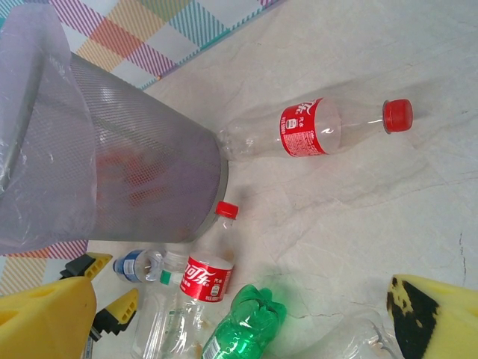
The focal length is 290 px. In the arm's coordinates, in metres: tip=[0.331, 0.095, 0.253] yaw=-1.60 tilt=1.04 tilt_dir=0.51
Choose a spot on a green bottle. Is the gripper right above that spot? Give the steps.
Green bottle: pixel (255, 319)
Going straight down, the gripper lands at: (415, 292)
Error right in the picture ~ -0.149 m
Error up in the picture ~ -0.025 m
Picture right, in the arm's axes = (cos(yaw), sin(yaw)) = (cos(-1.60), sin(-1.60)) = (-0.029, -1.000)
Picture up, in the arm's axes = (-sin(yaw), cos(yaw)) = (1.000, -0.029)
Move = error right * picture right + error up * picture up = -0.149 * (-0.029, -1.000) + (-0.025) * (1.000, -0.029) = (-0.021, 0.150) m
New position = tip + move = (0.331, 0.095) + (-0.021, 0.150) = (0.310, 0.245) m
Distance to move = sqrt((-0.021)**2 + 0.150**2) = 0.151 m
Lined up (within 0.02 m)? 0.151 >= 0.02, so no
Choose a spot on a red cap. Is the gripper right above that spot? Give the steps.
Red cap: pixel (397, 110)
Going straight down, the gripper lands at: (415, 292)
Error right in the picture ~ 0.027 m (as if seen from straight overhead; perspective puts the point's pixel left of the landing spot)
Error up in the picture ~ 0.156 m
Picture right, in the arm's axes = (cos(yaw), sin(yaw)) = (cos(-1.60), sin(-1.60)) = (-0.029, -1.000)
Picture up, in the arm's axes = (-sin(yaw), cos(yaw)) = (1.000, -0.029)
Move = error right * picture right + error up * picture up = 0.027 * (-0.029, -1.000) + 0.156 * (1.000, -0.029) = (0.155, -0.032) m
New position = tip + move = (0.331, 0.095) + (0.155, -0.032) = (0.486, 0.063) m
Distance to move = sqrt(0.155**2 + (-0.032)**2) = 0.158 m
Lined up (within 0.02 m)? 0.158 >= 0.02, so no
